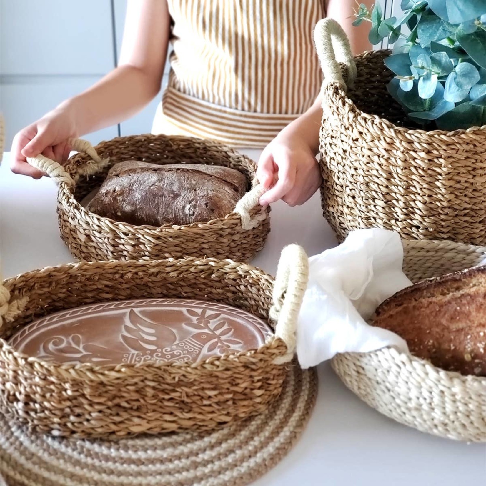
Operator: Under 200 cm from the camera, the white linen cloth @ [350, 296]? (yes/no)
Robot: Yes.
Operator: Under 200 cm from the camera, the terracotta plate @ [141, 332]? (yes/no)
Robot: Yes.
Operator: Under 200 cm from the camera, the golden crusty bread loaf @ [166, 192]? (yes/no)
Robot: Yes.
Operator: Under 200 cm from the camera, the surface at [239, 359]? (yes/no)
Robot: Yes.
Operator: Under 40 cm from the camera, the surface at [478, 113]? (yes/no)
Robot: No.
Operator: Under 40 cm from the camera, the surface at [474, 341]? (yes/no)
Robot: No.
